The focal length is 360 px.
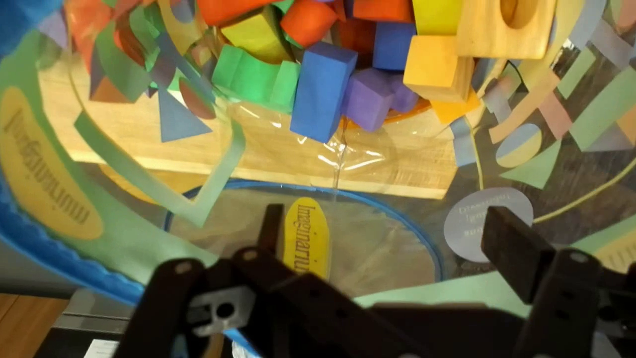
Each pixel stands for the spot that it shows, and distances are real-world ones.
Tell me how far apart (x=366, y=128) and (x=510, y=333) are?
9.81 inches

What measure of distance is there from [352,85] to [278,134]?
0.13 m

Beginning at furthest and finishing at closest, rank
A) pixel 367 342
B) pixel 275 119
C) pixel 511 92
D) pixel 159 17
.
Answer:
pixel 275 119, pixel 511 92, pixel 159 17, pixel 367 342

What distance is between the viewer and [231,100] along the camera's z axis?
36.4 cm

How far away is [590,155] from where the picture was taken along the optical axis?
0.759 ft

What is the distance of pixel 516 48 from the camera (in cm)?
26.2

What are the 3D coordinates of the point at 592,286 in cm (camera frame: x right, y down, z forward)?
(7.1, 2.8, 9.5)

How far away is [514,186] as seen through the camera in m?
0.29

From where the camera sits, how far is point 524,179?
280 millimetres

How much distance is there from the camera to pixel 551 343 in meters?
0.07

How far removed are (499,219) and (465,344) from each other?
79 mm

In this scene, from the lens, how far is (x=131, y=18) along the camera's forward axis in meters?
0.23

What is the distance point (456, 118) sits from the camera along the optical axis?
13.55 inches

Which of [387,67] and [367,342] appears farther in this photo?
[387,67]

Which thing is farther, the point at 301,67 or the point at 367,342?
the point at 301,67

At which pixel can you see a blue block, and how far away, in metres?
(321, 92), 0.304 metres

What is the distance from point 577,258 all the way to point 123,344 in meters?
0.13

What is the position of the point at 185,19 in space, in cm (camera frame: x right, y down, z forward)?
(-10.5, -12.6, 28.7)
